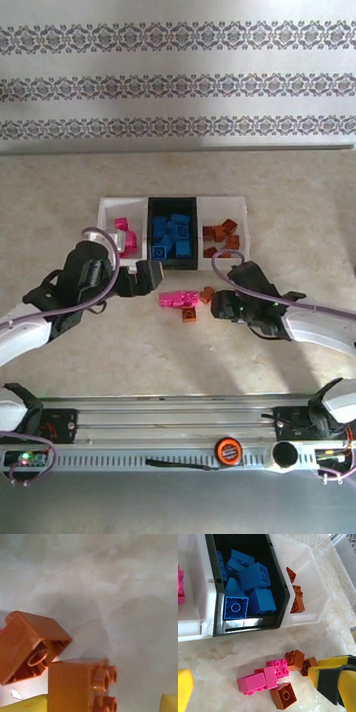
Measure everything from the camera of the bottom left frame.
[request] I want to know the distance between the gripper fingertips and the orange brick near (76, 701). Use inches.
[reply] 0.8
